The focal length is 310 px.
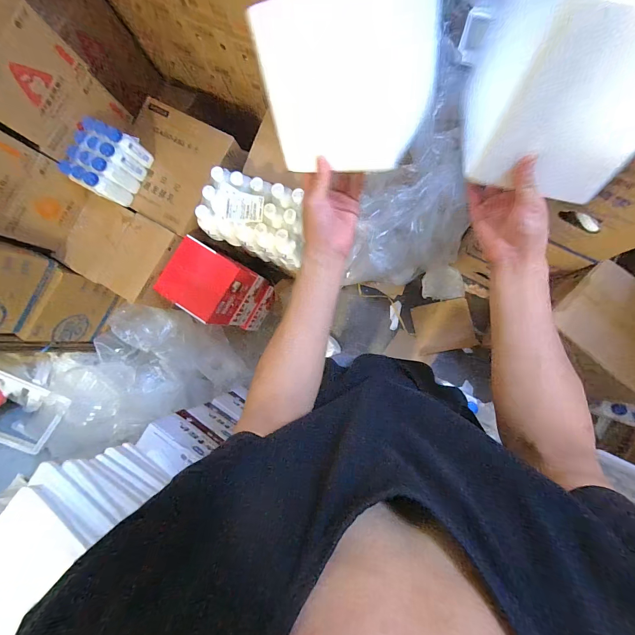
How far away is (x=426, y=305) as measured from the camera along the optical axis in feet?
4.453

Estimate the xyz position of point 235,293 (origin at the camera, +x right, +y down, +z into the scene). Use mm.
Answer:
(-288, -83, 1082)

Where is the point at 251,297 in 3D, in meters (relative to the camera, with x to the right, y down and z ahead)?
(-0.258, -0.079, 1.212)

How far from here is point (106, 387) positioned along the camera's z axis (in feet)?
4.012

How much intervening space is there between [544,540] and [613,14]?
0.384m

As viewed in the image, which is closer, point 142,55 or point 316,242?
point 316,242

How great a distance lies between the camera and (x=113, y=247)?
1.018m

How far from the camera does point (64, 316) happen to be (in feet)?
3.543

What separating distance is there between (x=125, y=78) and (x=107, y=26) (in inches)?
5.63

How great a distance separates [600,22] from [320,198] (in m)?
0.281

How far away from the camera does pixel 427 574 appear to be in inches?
6.41

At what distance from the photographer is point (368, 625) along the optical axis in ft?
0.467

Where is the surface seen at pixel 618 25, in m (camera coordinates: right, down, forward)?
(0.237, -0.230, 0.242)

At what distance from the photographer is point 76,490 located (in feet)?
1.973

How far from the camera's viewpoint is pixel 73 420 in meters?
1.209

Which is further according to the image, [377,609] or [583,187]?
[583,187]

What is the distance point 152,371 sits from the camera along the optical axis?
1272mm

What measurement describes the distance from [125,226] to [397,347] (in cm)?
114.9

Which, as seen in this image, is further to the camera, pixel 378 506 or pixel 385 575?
pixel 378 506

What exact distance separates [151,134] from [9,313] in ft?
2.356

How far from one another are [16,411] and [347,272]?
145.8cm

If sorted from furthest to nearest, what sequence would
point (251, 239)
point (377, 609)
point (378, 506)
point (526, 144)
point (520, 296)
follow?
point (251, 239)
point (520, 296)
point (526, 144)
point (378, 506)
point (377, 609)

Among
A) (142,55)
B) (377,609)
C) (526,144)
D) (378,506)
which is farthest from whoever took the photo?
(142,55)
